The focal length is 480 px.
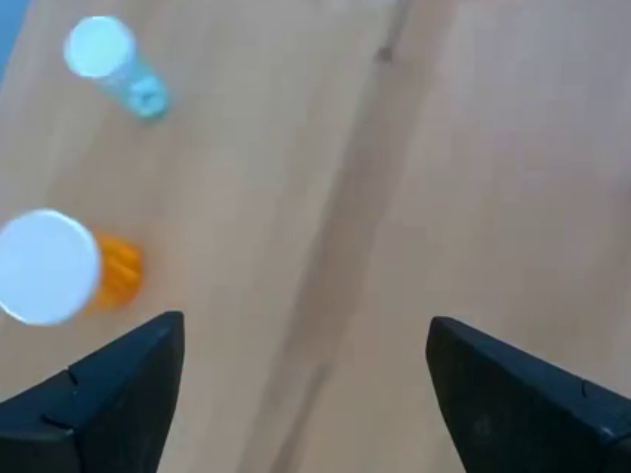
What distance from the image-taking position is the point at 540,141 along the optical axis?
39.9 cm

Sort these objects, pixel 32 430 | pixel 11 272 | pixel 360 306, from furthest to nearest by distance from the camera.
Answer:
pixel 360 306 > pixel 11 272 > pixel 32 430

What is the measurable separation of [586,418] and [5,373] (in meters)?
0.274

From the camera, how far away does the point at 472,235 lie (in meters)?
0.393

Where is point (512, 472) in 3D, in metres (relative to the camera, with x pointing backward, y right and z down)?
(-0.078, 0.031, 0.037)

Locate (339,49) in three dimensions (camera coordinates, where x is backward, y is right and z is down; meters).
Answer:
(-0.255, 0.012, -0.096)

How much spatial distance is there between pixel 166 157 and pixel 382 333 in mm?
223

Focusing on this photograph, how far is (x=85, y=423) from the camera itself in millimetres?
57

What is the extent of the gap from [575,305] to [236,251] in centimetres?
28.0

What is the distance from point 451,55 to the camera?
406mm

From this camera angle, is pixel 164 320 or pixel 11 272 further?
pixel 11 272

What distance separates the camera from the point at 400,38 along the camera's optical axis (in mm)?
408

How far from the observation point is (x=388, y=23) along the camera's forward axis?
409mm

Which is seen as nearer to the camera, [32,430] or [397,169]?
[32,430]

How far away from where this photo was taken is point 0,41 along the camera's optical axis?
125.7 cm

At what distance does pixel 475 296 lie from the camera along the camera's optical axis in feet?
1.276

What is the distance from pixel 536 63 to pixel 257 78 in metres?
0.259

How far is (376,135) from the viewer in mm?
401

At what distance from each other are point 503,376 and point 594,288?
359 mm

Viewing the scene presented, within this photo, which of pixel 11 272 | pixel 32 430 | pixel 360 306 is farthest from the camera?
pixel 360 306

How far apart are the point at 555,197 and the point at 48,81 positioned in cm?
36.5

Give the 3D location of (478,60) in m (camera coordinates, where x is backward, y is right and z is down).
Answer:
(-0.406, 0.128, -0.140)
